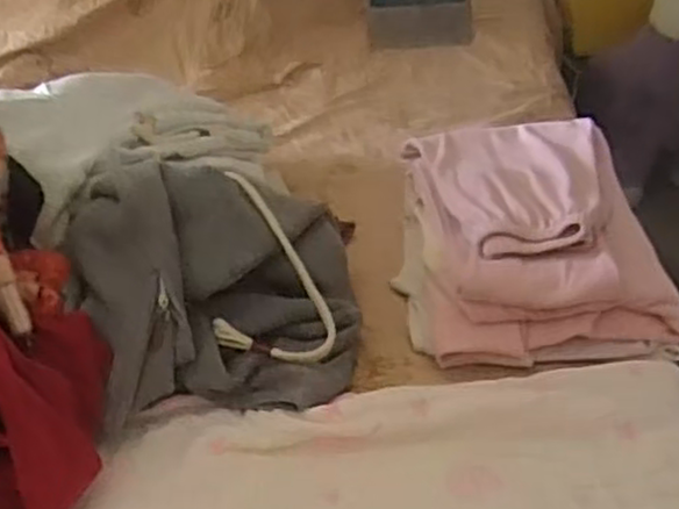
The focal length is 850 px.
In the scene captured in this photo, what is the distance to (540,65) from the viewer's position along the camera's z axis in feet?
4.387

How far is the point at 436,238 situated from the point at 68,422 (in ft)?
1.316

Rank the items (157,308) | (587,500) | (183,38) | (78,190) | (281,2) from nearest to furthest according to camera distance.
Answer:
(587,500) < (157,308) < (78,190) < (183,38) < (281,2)

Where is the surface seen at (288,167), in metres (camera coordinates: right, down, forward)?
(-0.067, -0.115, 1.130)

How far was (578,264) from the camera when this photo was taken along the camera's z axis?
745 millimetres

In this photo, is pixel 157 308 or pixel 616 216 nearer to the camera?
pixel 157 308

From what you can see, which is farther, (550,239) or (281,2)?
(281,2)

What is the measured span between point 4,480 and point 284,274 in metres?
0.306

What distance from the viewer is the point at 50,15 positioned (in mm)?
1421

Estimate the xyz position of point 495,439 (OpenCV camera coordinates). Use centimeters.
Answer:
(12.2, 14.4, 66.3)

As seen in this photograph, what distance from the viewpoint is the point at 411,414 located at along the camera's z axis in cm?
68.2

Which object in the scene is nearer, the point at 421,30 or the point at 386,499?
the point at 386,499

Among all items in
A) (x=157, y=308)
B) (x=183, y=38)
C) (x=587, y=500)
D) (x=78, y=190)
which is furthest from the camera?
(x=183, y=38)

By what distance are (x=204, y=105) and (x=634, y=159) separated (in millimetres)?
1011

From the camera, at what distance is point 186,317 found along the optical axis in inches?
28.51

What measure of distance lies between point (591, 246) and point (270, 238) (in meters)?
0.290

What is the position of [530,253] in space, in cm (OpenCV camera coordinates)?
(17.2, -0.1, 76.8)

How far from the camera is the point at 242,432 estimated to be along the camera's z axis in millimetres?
694

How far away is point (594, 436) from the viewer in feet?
2.156

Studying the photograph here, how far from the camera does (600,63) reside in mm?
1690

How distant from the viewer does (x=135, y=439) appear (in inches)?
27.99

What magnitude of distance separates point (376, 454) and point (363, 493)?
0.035m

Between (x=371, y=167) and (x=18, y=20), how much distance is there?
29.09 inches
